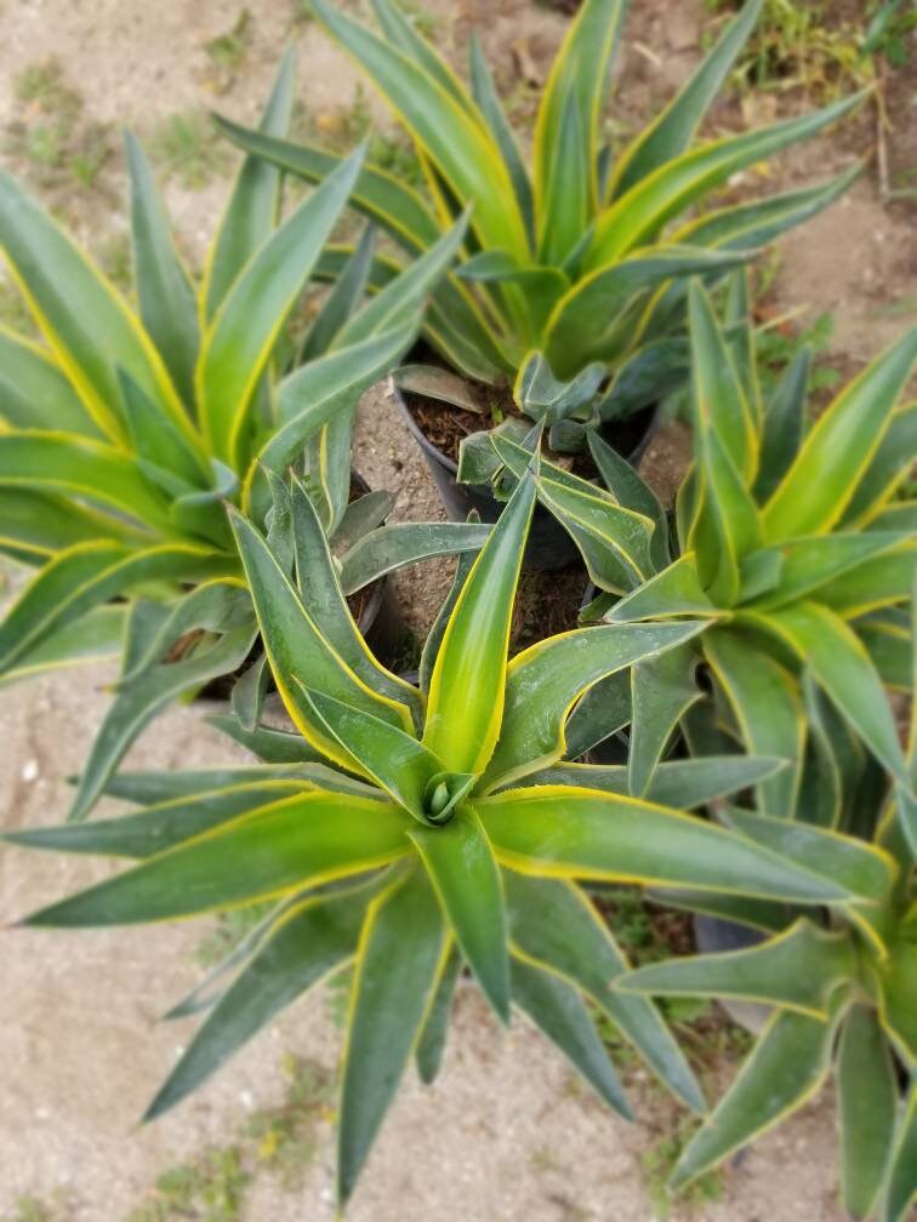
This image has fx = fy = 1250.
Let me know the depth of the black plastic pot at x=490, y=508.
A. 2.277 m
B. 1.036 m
B
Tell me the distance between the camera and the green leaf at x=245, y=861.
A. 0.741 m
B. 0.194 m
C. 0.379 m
A
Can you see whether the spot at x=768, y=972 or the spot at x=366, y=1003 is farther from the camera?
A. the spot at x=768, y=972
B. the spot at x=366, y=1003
A
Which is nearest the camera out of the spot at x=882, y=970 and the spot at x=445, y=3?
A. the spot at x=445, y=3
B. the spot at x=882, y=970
B
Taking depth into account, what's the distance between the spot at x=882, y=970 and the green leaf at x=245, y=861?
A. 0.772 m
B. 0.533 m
B
